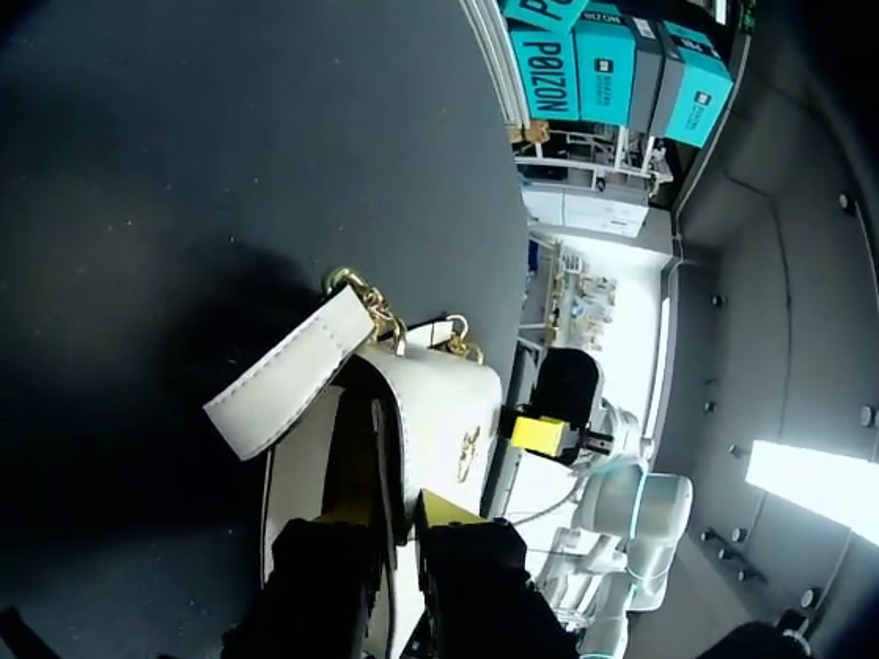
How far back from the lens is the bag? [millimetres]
approximately 125mm
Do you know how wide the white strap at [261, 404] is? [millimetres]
approximately 16mm
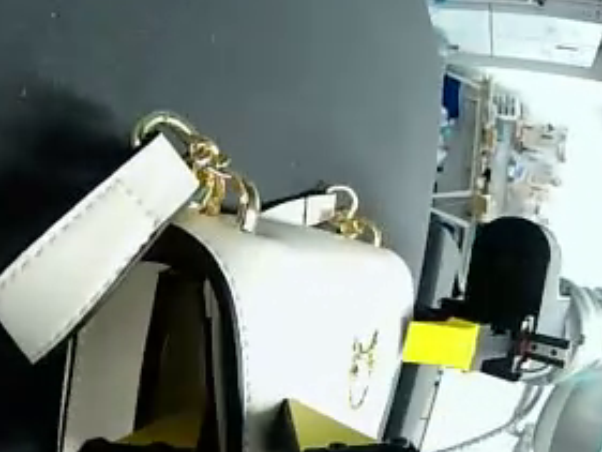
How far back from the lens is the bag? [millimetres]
approximately 106mm
